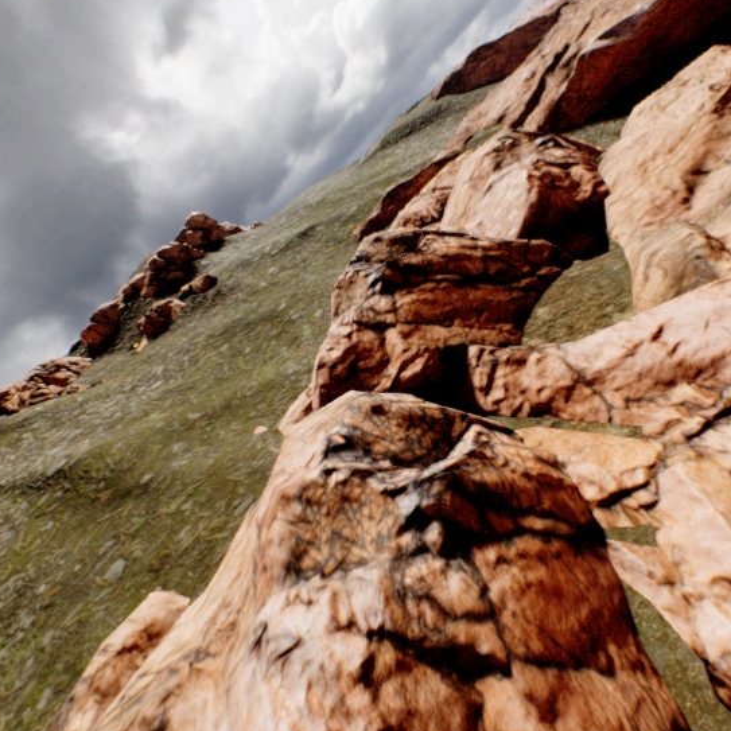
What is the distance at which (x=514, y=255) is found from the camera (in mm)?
25130

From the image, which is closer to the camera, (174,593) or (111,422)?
(174,593)

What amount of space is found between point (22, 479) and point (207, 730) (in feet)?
113

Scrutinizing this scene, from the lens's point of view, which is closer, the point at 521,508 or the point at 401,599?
the point at 401,599

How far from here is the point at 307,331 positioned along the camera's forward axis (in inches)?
1479

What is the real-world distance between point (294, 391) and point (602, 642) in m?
23.5

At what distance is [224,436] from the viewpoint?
30280 mm

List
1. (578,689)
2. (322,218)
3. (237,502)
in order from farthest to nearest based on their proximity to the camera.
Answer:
1. (322,218)
2. (237,502)
3. (578,689)

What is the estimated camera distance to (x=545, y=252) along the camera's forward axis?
25.1m

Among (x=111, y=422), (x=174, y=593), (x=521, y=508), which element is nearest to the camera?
(x=521, y=508)

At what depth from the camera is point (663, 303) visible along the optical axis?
16.4m

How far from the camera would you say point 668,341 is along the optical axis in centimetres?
1529

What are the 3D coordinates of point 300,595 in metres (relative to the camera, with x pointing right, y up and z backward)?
(-1.60, -5.75, -11.20)

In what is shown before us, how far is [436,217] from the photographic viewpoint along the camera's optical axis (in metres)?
39.1

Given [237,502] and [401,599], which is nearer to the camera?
[401,599]

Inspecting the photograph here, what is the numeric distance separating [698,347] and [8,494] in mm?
46395

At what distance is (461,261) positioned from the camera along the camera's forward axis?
2472 centimetres

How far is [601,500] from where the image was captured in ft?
45.4

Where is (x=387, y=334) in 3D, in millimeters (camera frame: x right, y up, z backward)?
(1178, 1705, -22854)

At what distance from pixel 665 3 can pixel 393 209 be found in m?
30.7

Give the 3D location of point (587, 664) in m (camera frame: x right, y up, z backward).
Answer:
(4.93, -6.59, -9.60)

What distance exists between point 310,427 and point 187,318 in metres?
48.0

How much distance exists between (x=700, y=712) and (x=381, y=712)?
7.29 meters
